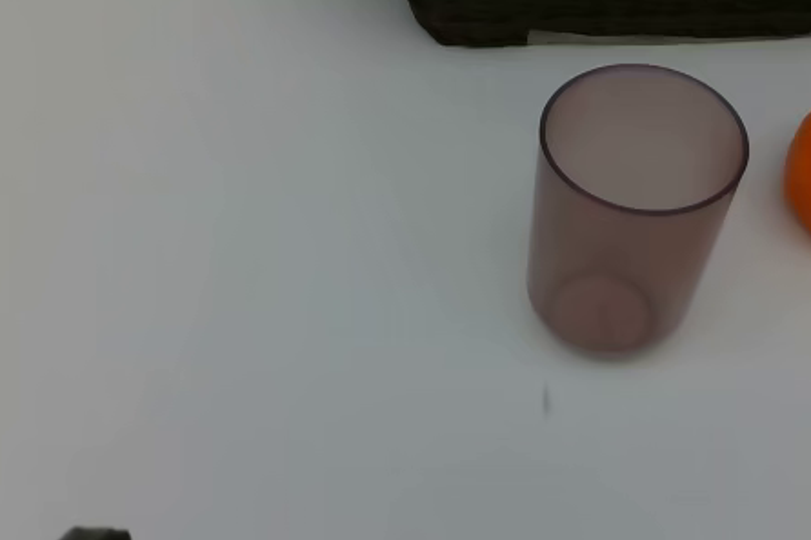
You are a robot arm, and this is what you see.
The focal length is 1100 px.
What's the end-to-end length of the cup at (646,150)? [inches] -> 4.2
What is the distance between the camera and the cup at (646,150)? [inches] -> 15.5
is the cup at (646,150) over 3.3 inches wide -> No
